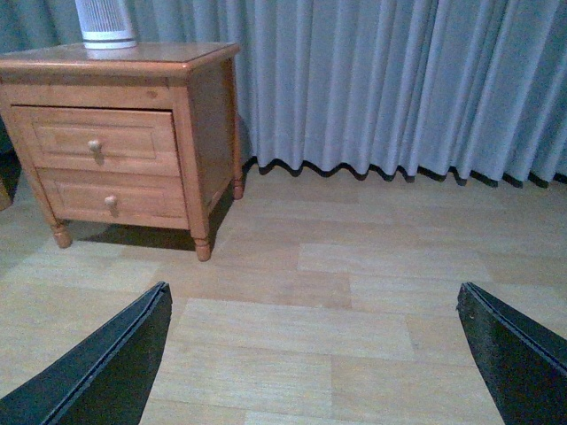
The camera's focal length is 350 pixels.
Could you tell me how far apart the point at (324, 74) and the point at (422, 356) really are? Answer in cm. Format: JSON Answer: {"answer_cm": 83.0}
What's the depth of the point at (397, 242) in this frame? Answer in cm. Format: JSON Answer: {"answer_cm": 103.2}
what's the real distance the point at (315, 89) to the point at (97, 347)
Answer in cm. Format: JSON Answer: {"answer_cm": 114.6}
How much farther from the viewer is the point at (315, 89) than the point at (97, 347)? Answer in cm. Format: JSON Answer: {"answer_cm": 105.2}
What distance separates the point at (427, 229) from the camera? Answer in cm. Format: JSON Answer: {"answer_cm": 108.5}
